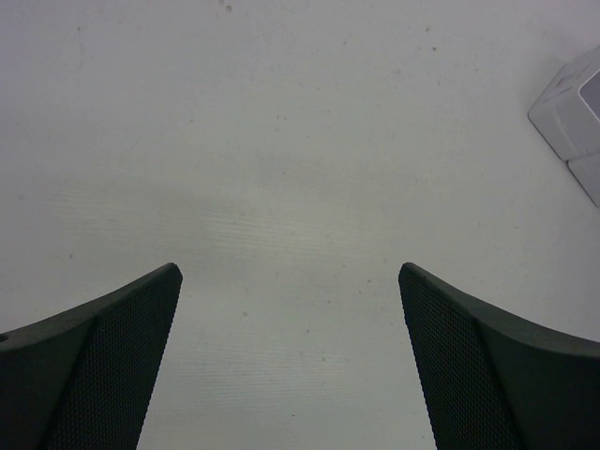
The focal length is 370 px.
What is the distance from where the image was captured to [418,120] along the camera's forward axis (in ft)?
1.445

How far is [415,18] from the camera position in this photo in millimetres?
461

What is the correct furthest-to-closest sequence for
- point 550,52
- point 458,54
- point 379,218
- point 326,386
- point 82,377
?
point 550,52 → point 458,54 → point 379,218 → point 326,386 → point 82,377

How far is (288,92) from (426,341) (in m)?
0.327

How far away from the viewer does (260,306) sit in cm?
34.7

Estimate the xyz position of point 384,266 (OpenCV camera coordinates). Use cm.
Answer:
(8.6, 4.2, 39.8)

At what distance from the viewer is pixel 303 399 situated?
349 mm

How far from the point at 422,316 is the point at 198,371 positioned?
10.14 inches

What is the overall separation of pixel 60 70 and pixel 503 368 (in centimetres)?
38.7

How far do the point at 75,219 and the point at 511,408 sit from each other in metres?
0.332

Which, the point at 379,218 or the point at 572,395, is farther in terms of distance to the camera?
the point at 379,218

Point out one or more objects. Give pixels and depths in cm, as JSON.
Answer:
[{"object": "tray", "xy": [573, 112], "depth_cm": 46.0}]

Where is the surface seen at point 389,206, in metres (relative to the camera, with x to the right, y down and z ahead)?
(0.094, -0.024, 0.410)

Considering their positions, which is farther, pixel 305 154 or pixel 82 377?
pixel 305 154

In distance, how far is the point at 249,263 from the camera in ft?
1.144

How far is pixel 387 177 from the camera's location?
414 millimetres

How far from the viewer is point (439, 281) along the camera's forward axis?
0.398 feet

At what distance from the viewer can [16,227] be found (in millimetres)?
288
